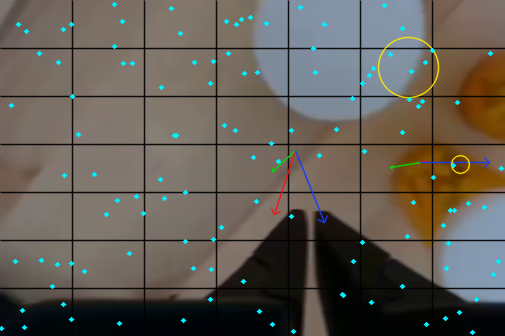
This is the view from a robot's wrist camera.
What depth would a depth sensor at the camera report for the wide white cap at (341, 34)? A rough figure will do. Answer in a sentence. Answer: The photo places the wide white cap at (341, 34) at a depth of 0.09 metres.
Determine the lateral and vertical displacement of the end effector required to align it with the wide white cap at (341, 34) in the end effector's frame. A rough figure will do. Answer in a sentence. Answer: In the wrist camera view, aligning the jaws with the wide white cap at (341, 34) takes a move of 0.00 metres to the right and 0.05 metres up.
